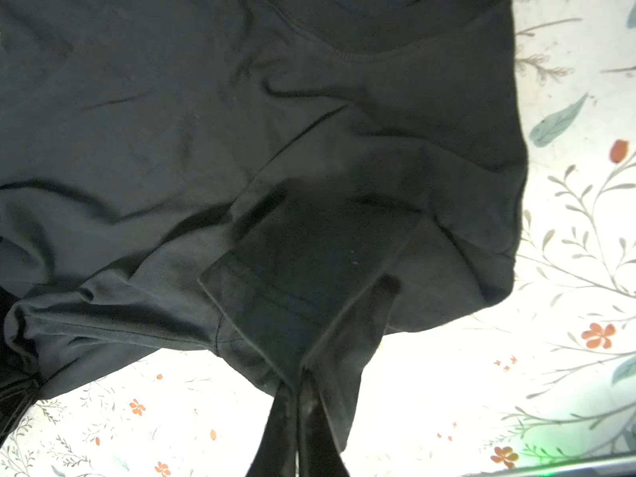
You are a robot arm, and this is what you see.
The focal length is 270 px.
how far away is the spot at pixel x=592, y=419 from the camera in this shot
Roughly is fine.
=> Around 175 mm.
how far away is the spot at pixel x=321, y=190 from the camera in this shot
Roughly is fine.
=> Around 180 mm.
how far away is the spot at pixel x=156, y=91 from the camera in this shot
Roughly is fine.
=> Around 192 mm.
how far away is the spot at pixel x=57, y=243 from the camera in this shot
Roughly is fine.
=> Around 235 mm.
